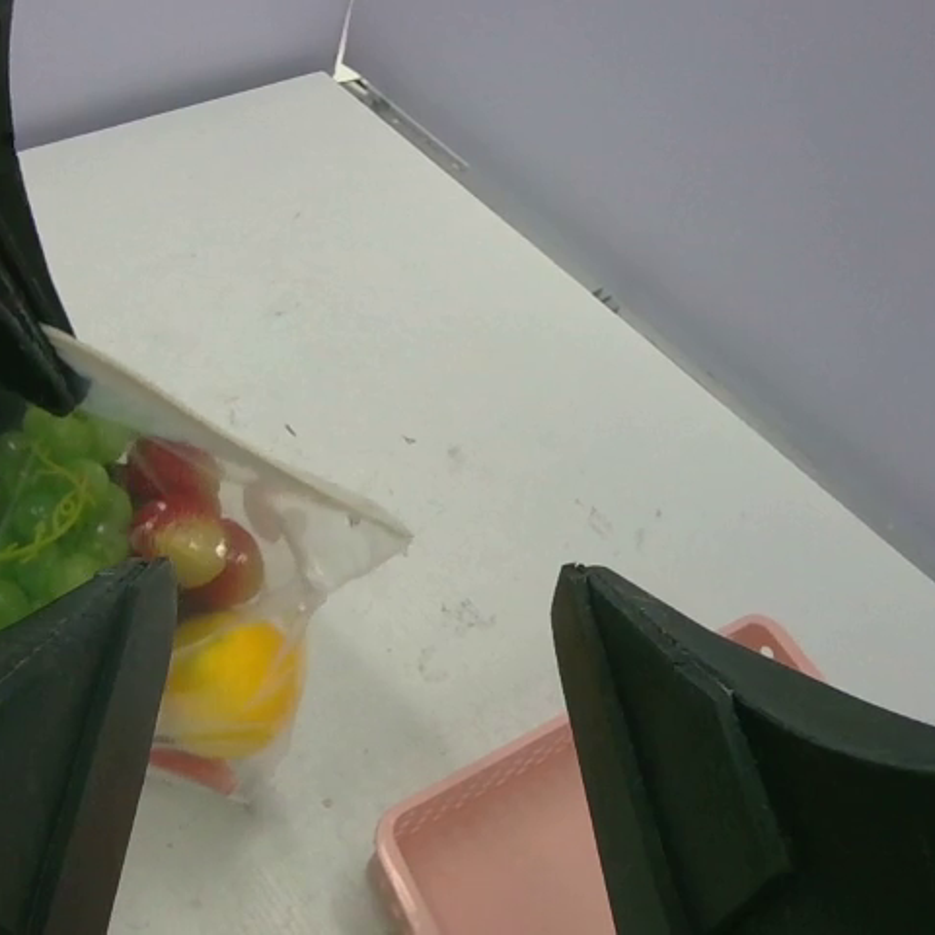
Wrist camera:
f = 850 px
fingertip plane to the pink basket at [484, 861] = 5 centimetres
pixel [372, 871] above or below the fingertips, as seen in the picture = below
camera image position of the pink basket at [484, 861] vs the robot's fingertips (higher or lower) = lower
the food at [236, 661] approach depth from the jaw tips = 7 centimetres
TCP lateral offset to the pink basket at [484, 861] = 6 centimetres to the right
